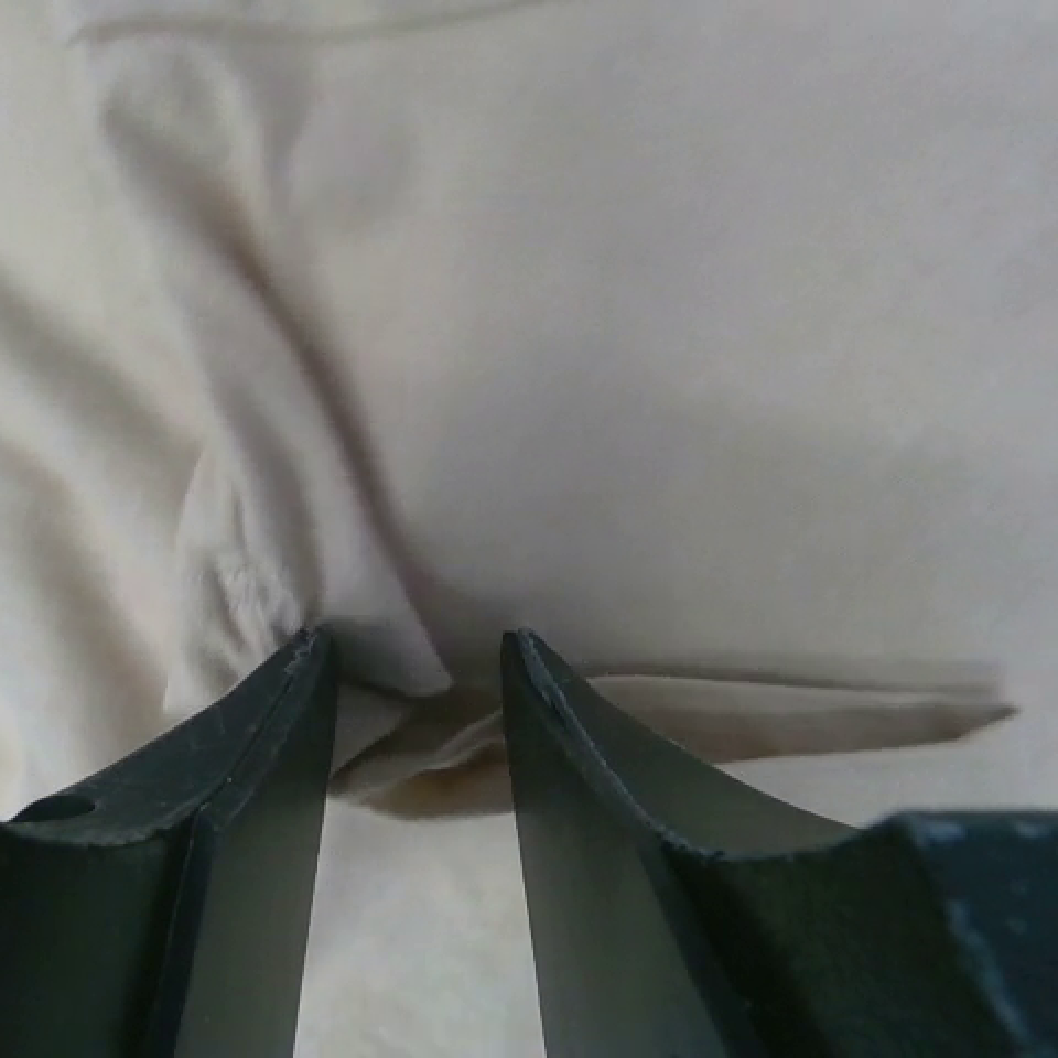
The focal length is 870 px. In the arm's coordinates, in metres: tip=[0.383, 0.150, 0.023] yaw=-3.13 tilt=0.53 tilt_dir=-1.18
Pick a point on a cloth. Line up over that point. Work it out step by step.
Cloth: pixel (153, 336)
Going straight down, the gripper lands at: (429, 615)
Error right in the image ≈ -0.048 m
Error up in the image ≈ 0.050 m
Image right, in the arm's axes = (cos(yaw), sin(yaw)) = (cos(-3.13), sin(-3.13)) = (-1.000, -0.012)
Image up, in the arm's axes = (-sin(yaw), cos(yaw)) = (0.012, -1.000)
Move = error right × image right + error up × image up = -0.048 × (-1.000, -0.012) + 0.050 × (0.012, -1.000) = (0.049, -0.049) m
Target = tip + move = (0.383, 0.150) + (0.049, -0.049) = (0.432, 0.101) m
Distance to move = √(0.049² + (-0.049)²) = 0.069 m
Already lined up (within 0.02 m)? 0.069 ≥ 0.02, so no
